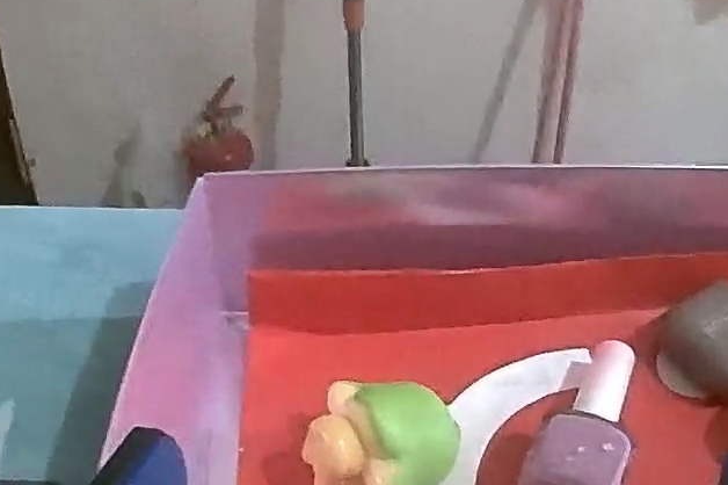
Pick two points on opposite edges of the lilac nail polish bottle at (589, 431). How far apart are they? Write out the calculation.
True size: about 2.9 cm
Endpoints: (547, 421), (632, 442)
Size in the image = sqrt((632 - 547)^2 + (442 - 421)^2) = 88 px
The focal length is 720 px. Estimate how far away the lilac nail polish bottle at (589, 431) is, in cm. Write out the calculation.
Depth = focal length * true size / size in the image = 720 * 2.9 / 88 = 23.7 cm
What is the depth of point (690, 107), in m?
1.355
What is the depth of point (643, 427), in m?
0.257
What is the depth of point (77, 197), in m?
1.357
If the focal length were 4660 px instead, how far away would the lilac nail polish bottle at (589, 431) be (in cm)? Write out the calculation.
Depth = focal length * true size / size in the image = 4660 * 2.9 / 88 = 153.6 cm
